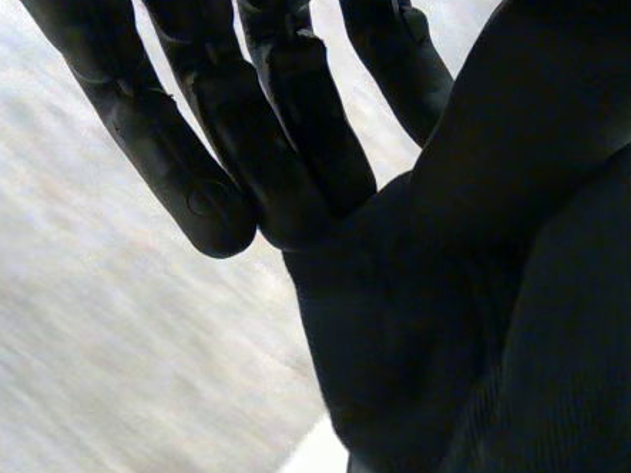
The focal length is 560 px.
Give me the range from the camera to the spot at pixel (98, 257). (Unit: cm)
56.6 centimeters

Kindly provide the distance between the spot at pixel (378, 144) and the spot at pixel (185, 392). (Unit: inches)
14.6 inches

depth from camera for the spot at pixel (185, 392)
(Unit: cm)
57.3 centimeters

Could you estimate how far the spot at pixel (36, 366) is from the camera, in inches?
20.2 inches

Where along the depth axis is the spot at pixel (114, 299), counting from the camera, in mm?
562 millimeters

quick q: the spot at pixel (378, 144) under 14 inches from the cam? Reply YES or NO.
NO

